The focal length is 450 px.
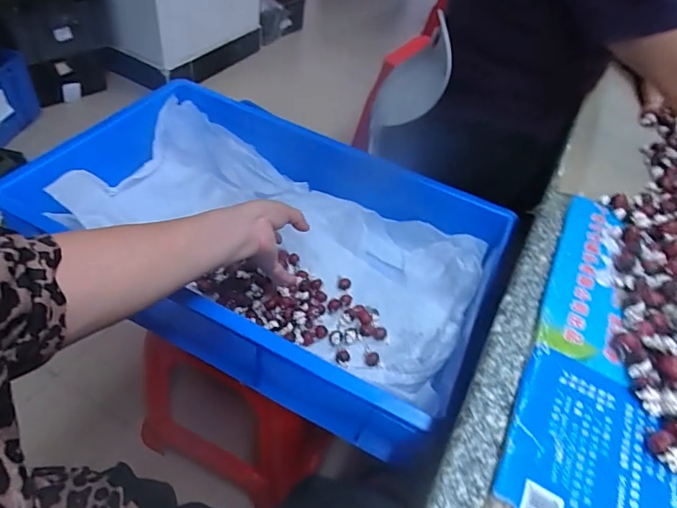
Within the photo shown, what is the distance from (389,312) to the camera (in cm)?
70.7

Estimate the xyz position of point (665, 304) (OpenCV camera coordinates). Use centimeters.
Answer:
(30.7, 4.8, 43.6)

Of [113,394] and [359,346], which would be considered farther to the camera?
[113,394]

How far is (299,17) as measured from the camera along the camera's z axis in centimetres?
255.9

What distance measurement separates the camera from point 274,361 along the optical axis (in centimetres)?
52.5

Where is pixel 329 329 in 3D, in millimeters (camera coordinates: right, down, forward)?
(-14, 112, 670)

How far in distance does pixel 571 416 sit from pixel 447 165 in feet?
1.965

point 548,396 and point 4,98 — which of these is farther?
point 4,98

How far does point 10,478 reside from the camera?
23.4 cm

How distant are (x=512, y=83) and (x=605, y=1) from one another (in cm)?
16.4

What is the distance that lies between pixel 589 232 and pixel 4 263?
54.8 centimetres

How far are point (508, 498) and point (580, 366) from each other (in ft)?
0.460

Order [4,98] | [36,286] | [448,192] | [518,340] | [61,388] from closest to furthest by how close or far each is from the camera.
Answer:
[36,286], [518,340], [448,192], [61,388], [4,98]

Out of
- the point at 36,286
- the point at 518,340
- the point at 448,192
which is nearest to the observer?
the point at 36,286

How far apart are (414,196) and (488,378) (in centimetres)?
45.6

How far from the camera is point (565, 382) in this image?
379 mm

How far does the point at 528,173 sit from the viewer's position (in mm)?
847

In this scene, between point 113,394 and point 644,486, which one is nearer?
point 644,486

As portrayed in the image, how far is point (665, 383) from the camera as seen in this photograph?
376 mm

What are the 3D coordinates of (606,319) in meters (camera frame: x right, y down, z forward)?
(0.250, 0.061, 0.432)

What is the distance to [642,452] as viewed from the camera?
1.144 ft

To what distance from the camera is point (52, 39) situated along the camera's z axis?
6.223ft

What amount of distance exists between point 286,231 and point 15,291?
1.713ft
